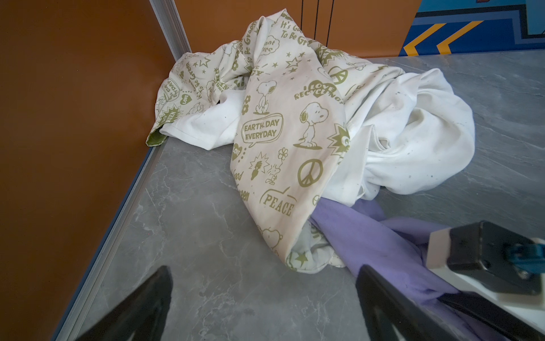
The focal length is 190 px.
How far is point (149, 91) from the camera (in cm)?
44.0
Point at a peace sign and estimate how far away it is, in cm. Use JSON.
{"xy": [309, 173], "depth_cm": 19.2}
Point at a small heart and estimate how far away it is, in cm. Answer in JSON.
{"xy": [184, 99], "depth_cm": 44.5}
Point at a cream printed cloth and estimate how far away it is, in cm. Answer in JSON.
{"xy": [274, 97], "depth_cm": 26.3}
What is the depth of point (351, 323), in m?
0.210
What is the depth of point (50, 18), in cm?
25.4
